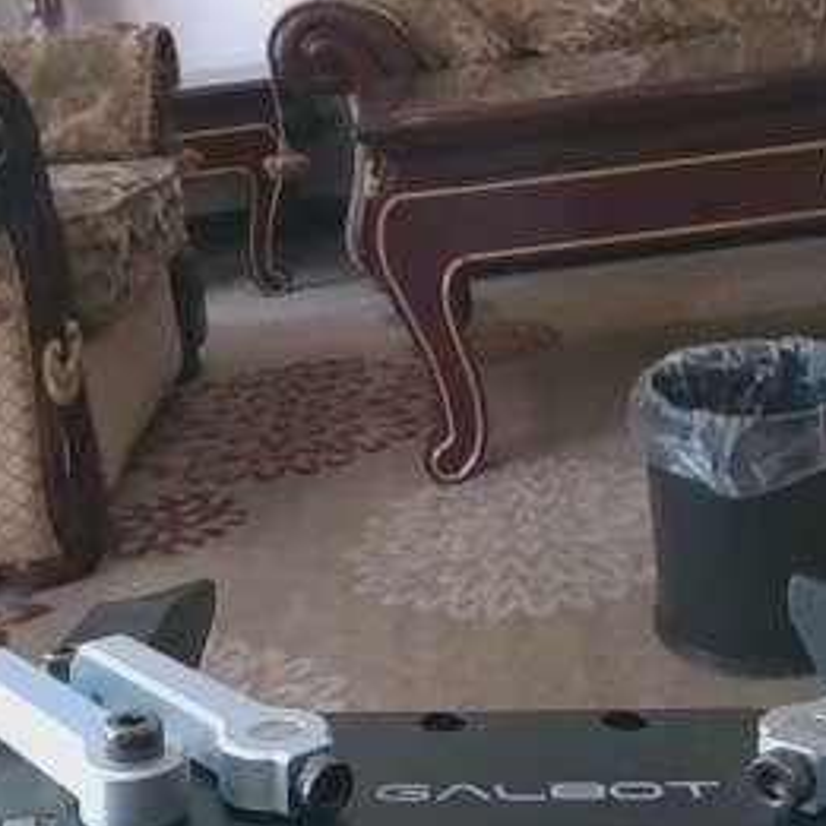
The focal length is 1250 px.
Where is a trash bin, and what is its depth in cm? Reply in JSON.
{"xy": [757, 435], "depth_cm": 111.6}
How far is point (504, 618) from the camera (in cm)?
135.9
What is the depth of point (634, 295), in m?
2.596
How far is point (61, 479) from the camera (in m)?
1.517
